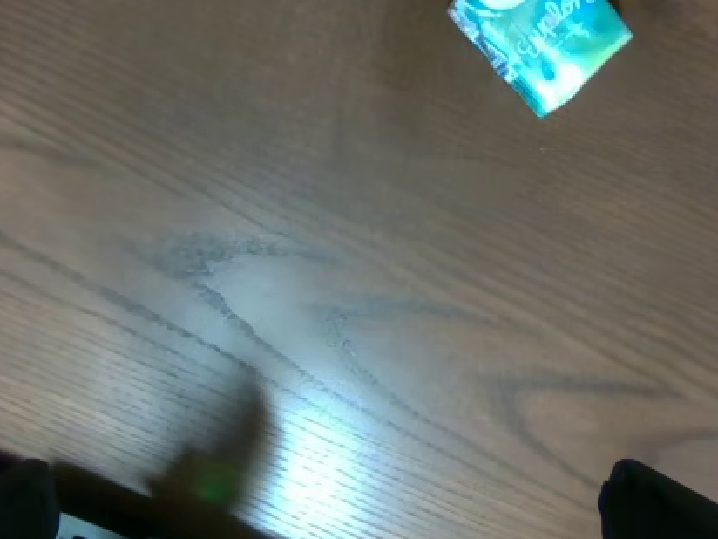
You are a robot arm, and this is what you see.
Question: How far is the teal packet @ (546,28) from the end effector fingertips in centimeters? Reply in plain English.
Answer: About 26.0cm straight-line.

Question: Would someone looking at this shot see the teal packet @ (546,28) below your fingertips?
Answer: No.

